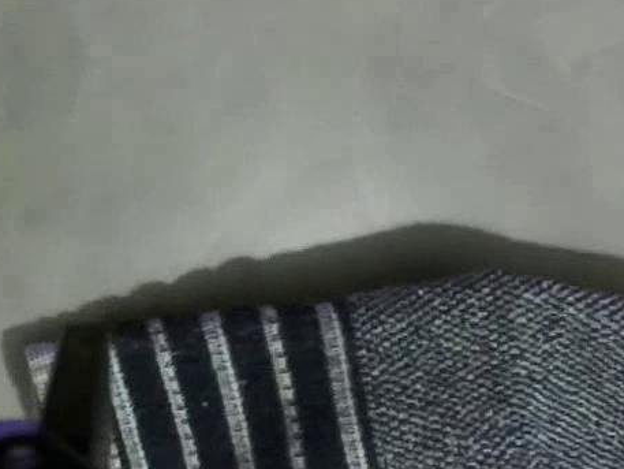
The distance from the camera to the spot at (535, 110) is 39.5 cm.
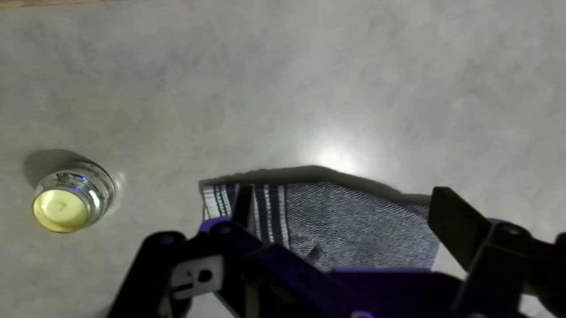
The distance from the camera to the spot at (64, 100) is 38.5 cm.
